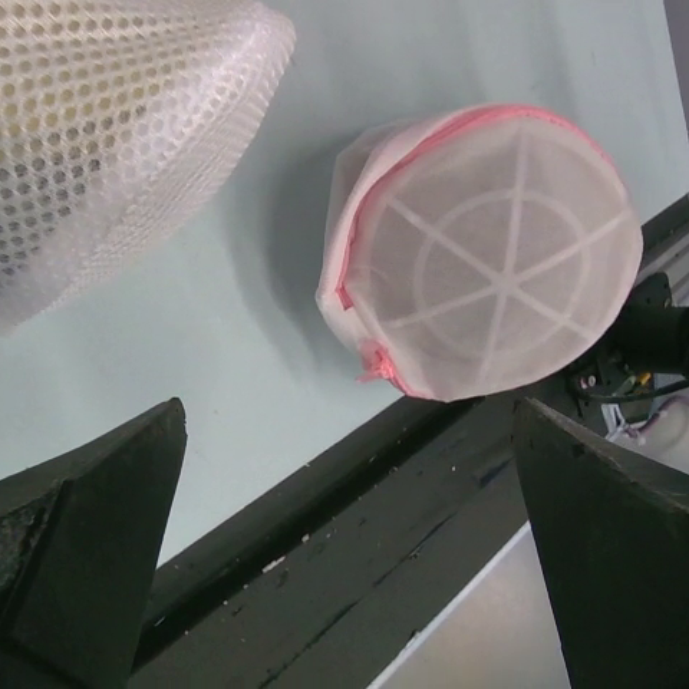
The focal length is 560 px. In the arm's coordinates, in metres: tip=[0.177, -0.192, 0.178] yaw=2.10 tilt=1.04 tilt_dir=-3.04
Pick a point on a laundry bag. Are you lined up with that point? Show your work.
Laundry bag: at (505, 274)
Going straight down, the gripper lands at: (156, 390)
Error right in the picture ≈ 0.137 m
Error up in the picture ≈ 0.056 m
Picture right, in the arm's axes = (cos(yaw), sin(yaw)) = (cos(2.10), sin(2.10)) = (-0.505, 0.863)
Picture up, in the arm's axes = (-sin(yaw), cos(yaw)) = (-0.863, -0.505)
Move = error right × picture right + error up × picture up = 0.137 × (-0.505, 0.863) + 0.056 × (-0.863, -0.505) = (-0.118, 0.090) m
Target = tip + move = (0.177, -0.192) + (-0.118, 0.090) = (0.059, -0.102) m
Distance to move = √((-0.118)² + 0.090²) = 0.148 m
Lined up (within 0.02 m)? 0.148 ≥ 0.02, so no
